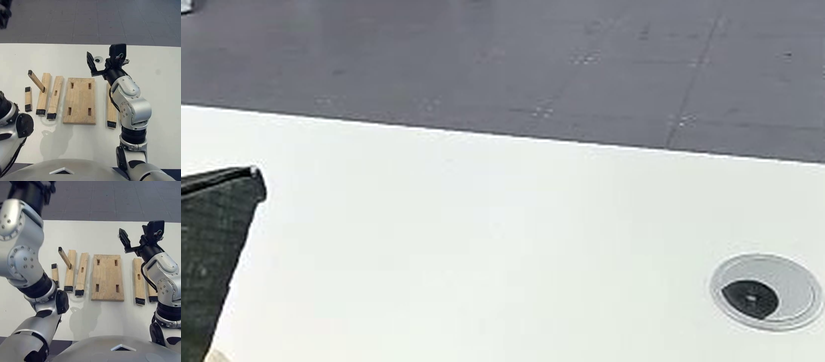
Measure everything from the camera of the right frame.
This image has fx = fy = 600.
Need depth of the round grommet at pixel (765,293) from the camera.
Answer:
The round grommet at pixel (765,293) sits about 33.2 centimetres away.
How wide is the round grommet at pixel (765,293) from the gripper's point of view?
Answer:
5.6 centimetres wide.
